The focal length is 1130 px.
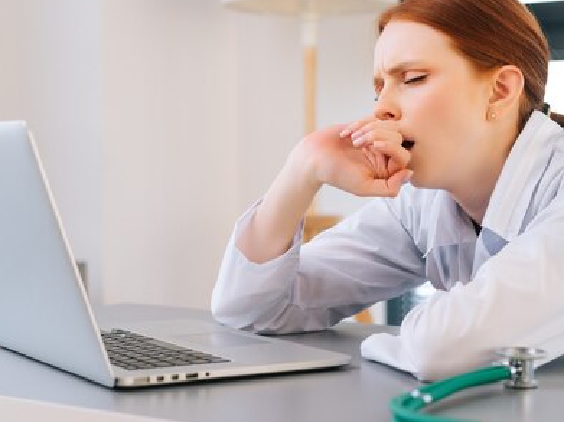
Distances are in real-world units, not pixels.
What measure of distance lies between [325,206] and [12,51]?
89 cm

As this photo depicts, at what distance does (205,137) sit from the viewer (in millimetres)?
3013

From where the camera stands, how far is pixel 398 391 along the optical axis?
37.5 inches

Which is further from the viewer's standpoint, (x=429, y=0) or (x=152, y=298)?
(x=152, y=298)

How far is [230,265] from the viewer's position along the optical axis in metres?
1.39

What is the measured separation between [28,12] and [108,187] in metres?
0.49

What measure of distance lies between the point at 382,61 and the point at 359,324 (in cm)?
34

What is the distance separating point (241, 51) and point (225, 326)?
5.83 feet

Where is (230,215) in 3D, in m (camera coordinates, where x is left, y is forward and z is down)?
(0.14, 3.08, 0.01)

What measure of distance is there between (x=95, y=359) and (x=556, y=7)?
206 centimetres

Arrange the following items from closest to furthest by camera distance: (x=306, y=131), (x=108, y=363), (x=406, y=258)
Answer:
(x=108, y=363), (x=406, y=258), (x=306, y=131)

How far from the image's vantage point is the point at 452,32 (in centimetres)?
131

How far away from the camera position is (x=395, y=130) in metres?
1.28

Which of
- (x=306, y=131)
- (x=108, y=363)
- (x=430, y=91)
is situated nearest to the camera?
(x=108, y=363)

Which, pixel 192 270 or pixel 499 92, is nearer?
pixel 499 92

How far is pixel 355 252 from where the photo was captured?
1.51m

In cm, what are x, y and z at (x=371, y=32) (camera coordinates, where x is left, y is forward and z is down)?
(-23, 289, -46)

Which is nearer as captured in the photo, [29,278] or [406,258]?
[29,278]

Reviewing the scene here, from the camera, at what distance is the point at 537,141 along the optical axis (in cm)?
132

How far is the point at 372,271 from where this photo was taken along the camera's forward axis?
4.93 ft

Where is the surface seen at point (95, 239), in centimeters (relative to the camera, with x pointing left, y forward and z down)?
(44, 270, 7)

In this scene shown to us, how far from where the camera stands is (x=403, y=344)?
3.39ft

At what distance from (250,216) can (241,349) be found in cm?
31
